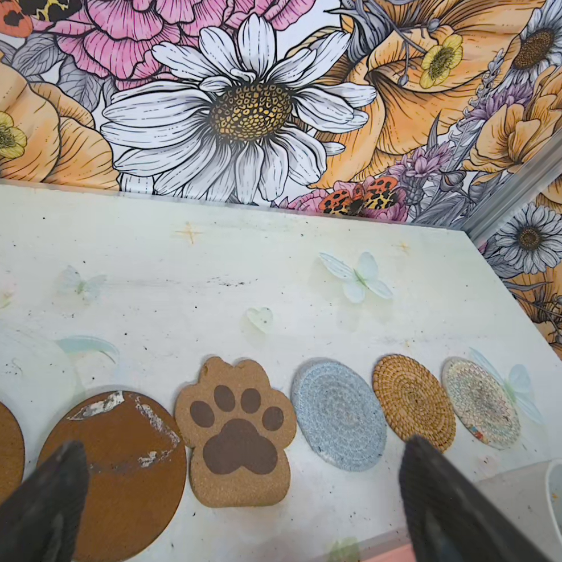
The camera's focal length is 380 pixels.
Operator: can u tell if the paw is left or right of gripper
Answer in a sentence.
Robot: In this image, the paw sits on the gripper's left.
